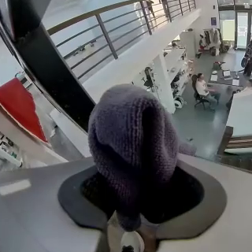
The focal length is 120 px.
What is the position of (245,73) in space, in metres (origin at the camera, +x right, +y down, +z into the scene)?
(4.638, -1.811, 2.909)

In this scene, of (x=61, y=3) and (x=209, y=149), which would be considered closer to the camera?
(x=209, y=149)

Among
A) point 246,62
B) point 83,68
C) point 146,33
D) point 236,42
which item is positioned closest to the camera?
point 83,68

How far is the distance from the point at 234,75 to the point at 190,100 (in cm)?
172.5

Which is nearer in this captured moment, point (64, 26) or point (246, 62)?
point (64, 26)

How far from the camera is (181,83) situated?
380.3 cm

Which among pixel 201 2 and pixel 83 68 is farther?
pixel 201 2

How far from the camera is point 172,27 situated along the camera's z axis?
7.536 ft

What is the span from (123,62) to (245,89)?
3.287 meters

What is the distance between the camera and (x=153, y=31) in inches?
88.47

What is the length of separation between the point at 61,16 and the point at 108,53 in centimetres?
571.7

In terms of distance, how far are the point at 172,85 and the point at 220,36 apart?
14.745 ft

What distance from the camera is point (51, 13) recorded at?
376.5 cm

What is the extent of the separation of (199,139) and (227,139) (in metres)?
1.170

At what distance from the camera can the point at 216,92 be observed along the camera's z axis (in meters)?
2.883

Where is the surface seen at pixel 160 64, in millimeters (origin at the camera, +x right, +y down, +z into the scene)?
(819, -1501, 2547)

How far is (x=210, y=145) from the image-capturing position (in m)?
2.664

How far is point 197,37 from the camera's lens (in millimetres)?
4448

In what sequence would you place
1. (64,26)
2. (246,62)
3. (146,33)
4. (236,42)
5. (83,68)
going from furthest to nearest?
(236,42)
(246,62)
(146,33)
(83,68)
(64,26)

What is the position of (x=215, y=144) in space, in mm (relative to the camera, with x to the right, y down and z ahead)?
(2270, 592, 2612)

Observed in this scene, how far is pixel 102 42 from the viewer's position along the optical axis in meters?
1.597

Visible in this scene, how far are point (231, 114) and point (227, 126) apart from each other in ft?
0.979

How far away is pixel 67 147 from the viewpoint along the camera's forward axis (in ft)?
3.620
